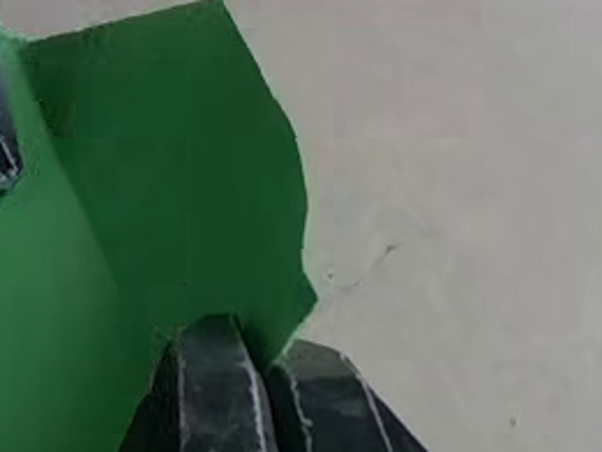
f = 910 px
Operator: please estimate depth for the point at 199,427
(in cm) No need to be exact. Format: JSON
Robot: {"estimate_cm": 7}
Operator: Need to know if the point at 494,68 is further from the camera than the point at 63,240. Format: JSON
Robot: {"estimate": true}
Operator: For the point at 462,118 and the point at 241,111, which is farther from the camera? Format: JSON
Robot: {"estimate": "point at 462,118"}
